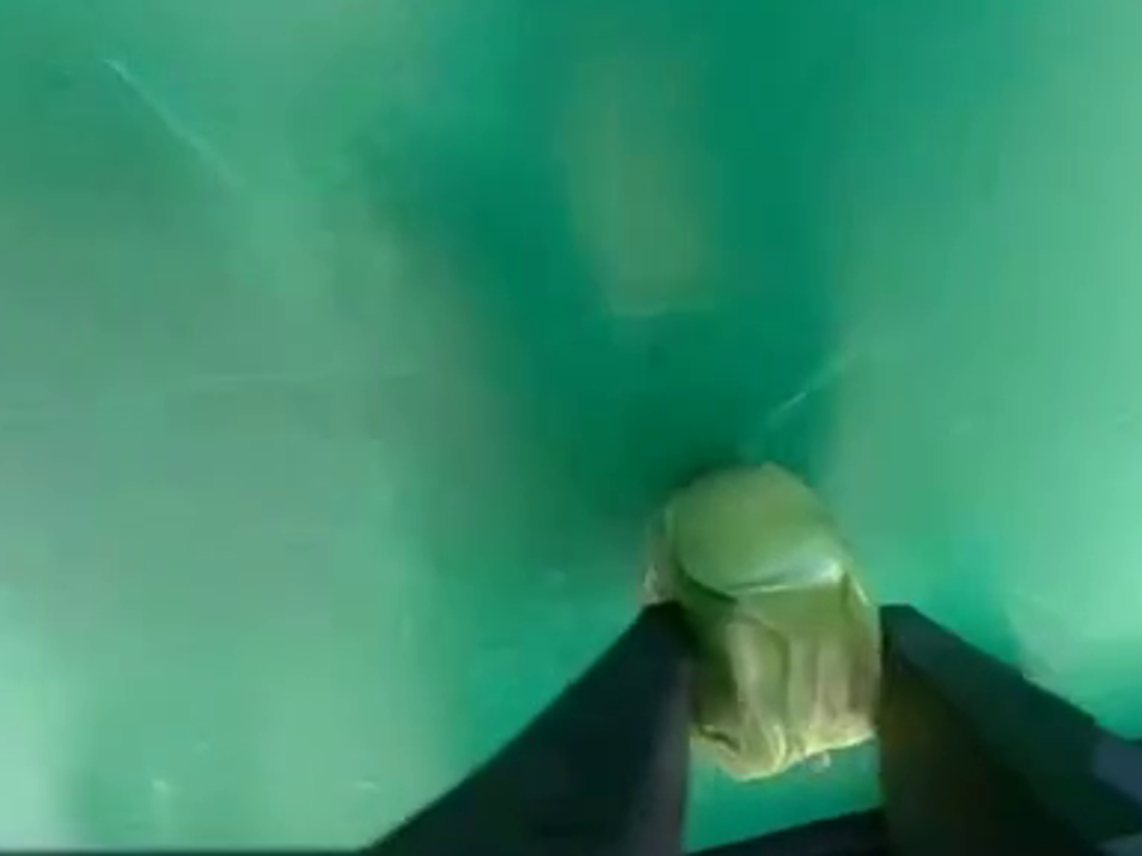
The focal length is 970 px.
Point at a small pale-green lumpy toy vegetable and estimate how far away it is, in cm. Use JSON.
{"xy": [768, 652], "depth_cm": 10.3}
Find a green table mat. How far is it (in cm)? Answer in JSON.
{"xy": [212, 322], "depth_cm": 9.3}
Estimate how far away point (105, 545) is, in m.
0.111
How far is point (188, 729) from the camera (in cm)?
13.8
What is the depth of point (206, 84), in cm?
7.8
